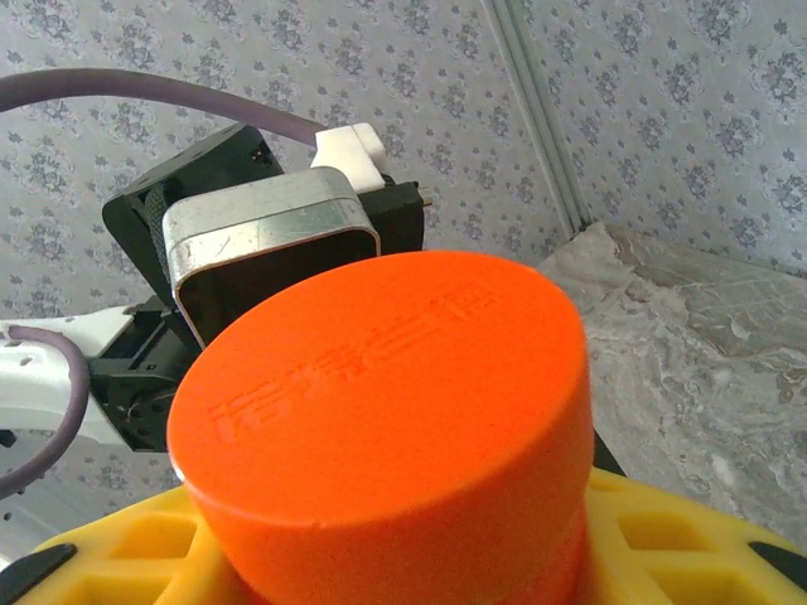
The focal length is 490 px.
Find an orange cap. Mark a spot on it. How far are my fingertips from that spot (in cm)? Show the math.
Where the fingertips would meet: pixel (410, 489), depth ≈ 9.3 cm
Orange cap: pixel (382, 440), depth ≈ 4.8 cm
Forward = object depth - fingertip depth = 4.8 - 9.3 = -4.5 cm
Right of the fingertips ≈ -0.3 cm
Down from the fingertips ≈ -2.2 cm
Distance = √(forward² + right² + down²) = √((-4.5)² + (-0.3)² + (-2.2)²) = 5.0 cm
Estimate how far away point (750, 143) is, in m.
0.537
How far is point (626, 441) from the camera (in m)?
0.506
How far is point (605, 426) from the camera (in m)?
0.531
